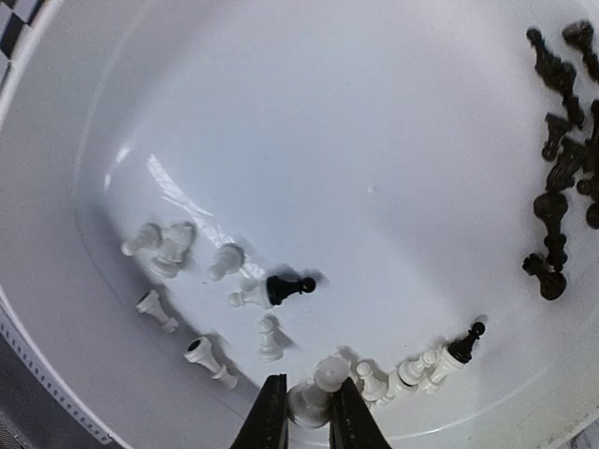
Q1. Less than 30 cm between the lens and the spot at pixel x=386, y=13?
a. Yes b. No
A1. a. Yes

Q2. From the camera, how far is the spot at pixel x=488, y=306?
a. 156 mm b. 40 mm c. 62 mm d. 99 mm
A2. a. 156 mm

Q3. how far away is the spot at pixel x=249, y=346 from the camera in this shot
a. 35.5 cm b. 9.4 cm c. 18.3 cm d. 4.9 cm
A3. c. 18.3 cm

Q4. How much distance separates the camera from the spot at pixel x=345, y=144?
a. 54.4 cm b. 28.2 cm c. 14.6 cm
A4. c. 14.6 cm

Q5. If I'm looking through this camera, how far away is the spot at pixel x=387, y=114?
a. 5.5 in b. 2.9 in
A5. a. 5.5 in

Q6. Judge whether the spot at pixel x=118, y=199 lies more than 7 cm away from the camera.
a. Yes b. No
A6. a. Yes

